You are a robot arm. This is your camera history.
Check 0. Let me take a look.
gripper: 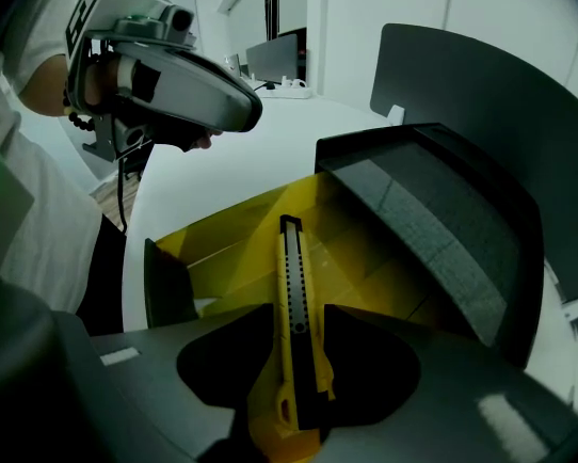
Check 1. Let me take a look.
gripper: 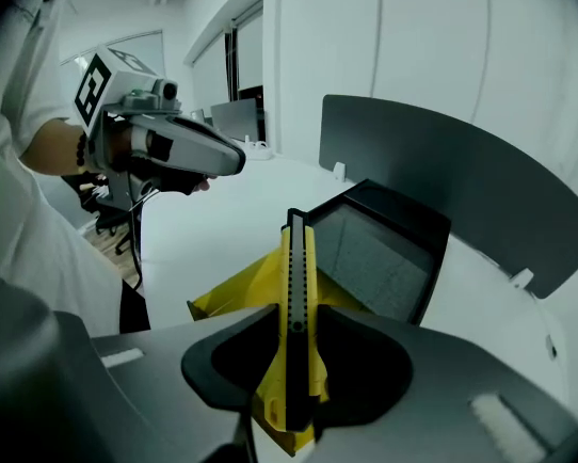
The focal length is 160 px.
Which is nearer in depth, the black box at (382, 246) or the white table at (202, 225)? The black box.
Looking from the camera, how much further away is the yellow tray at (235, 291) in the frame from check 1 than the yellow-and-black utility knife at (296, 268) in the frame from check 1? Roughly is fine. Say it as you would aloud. Nine centimetres.
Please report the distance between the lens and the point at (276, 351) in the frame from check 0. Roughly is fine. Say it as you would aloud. Ten centimetres.
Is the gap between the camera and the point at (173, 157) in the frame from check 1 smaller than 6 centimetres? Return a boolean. False
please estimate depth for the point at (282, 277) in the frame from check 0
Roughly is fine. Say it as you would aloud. Thirteen centimetres.
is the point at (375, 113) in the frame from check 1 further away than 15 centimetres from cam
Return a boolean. True
